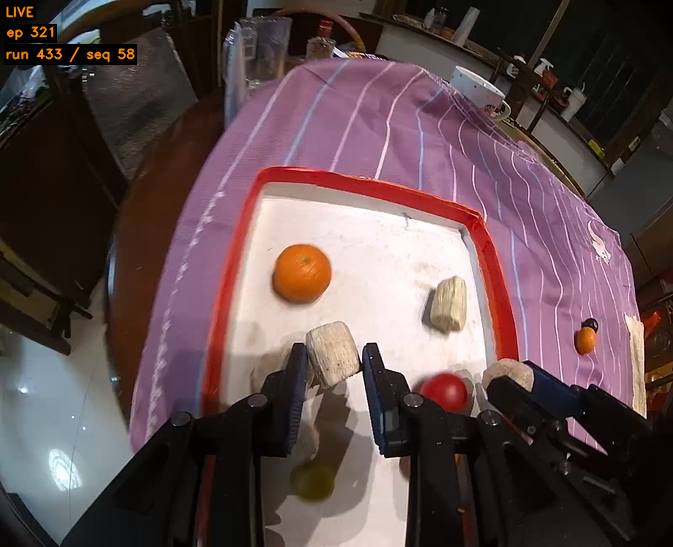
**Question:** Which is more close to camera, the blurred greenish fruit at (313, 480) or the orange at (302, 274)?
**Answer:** the blurred greenish fruit

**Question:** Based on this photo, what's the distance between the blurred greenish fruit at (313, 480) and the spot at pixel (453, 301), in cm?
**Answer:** 14 cm

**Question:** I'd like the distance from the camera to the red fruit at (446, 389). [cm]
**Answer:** 14 cm

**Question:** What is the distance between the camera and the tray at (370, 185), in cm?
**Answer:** 20 cm

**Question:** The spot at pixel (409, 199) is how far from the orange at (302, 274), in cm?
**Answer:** 12 cm

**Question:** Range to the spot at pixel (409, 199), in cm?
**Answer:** 21 cm

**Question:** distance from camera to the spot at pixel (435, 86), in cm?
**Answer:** 28 cm

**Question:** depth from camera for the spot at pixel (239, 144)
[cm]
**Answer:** 20 cm

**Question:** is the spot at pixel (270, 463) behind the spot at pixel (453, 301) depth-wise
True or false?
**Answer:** false

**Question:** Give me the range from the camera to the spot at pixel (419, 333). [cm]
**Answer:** 18 cm

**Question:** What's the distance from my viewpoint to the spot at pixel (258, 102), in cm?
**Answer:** 21 cm

